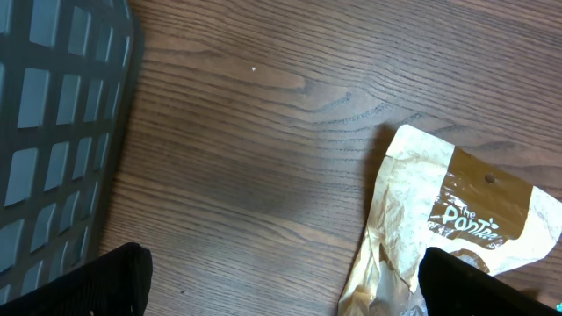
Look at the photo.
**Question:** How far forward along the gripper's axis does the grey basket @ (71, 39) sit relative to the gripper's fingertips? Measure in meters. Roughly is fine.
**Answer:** 0.08 m or so.

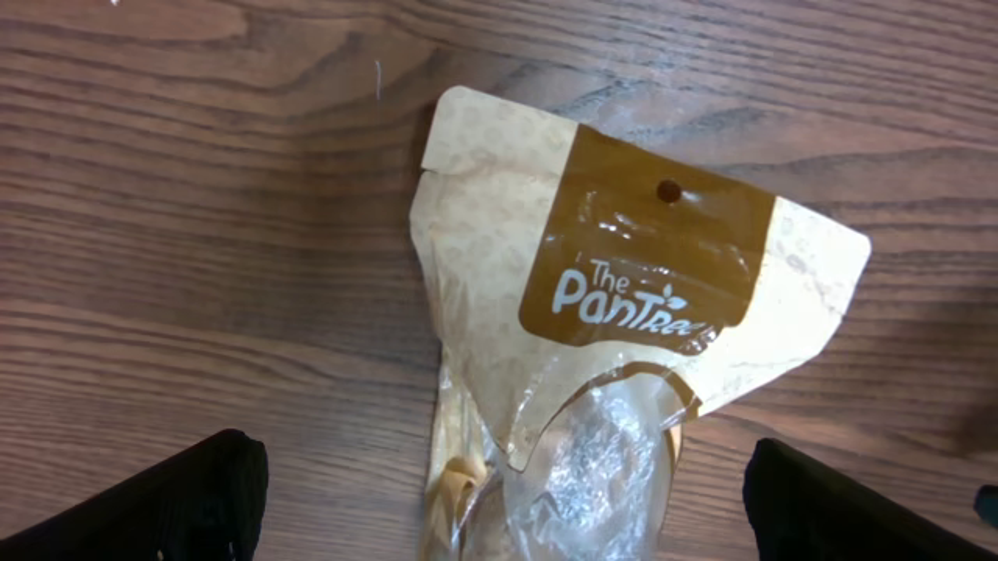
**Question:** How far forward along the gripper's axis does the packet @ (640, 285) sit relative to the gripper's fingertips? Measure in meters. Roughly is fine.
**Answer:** 0.06 m or so.

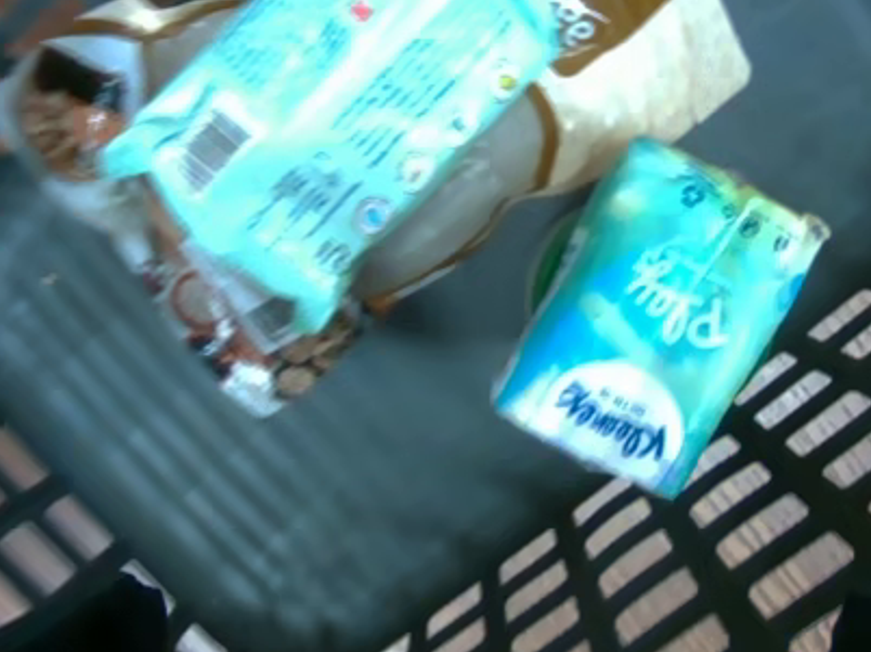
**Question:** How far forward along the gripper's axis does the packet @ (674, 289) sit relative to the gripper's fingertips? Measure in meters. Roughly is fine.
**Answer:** 0.08 m or so.

